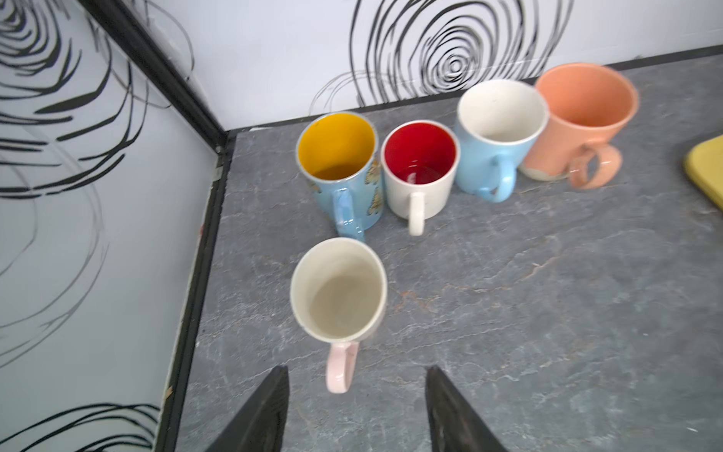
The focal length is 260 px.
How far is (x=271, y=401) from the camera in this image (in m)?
0.075

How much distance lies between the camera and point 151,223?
350 mm

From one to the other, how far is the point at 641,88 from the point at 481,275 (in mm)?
359

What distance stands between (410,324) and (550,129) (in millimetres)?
240

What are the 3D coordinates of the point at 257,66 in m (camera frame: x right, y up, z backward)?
(-0.165, 0.236, -0.411)

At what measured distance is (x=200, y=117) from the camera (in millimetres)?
437

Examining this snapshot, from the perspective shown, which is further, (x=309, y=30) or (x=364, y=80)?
(x=364, y=80)

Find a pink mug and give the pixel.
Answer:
(338, 290)

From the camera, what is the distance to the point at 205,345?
311 millimetres

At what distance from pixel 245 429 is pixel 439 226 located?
0.994ft

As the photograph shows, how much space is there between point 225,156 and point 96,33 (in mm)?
190

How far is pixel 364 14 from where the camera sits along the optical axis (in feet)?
1.191

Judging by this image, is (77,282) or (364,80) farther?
(364,80)

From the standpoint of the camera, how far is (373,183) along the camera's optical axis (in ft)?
0.885

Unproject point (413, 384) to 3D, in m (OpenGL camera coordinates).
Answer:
(0.053, -0.153, -0.266)

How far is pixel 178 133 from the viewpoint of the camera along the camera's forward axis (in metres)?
0.417

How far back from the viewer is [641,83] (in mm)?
379

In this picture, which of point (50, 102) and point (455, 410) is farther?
point (50, 102)
